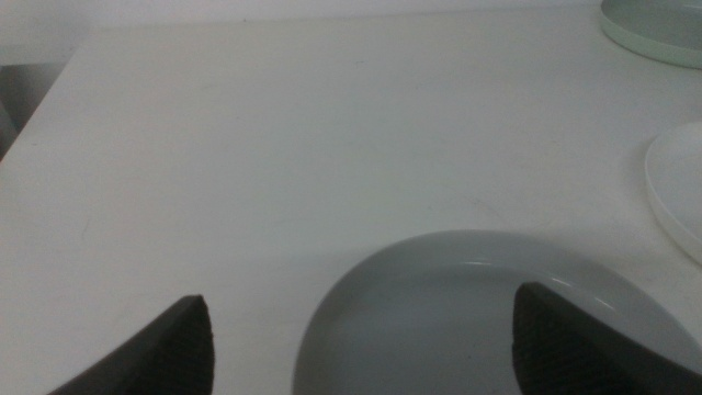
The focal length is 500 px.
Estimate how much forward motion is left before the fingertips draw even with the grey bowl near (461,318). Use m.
0.110 m

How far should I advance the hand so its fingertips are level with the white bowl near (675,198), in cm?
19.5 cm

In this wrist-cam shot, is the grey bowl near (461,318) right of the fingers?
yes

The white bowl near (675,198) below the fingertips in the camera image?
no

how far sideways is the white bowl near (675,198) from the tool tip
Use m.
right 0.204 m

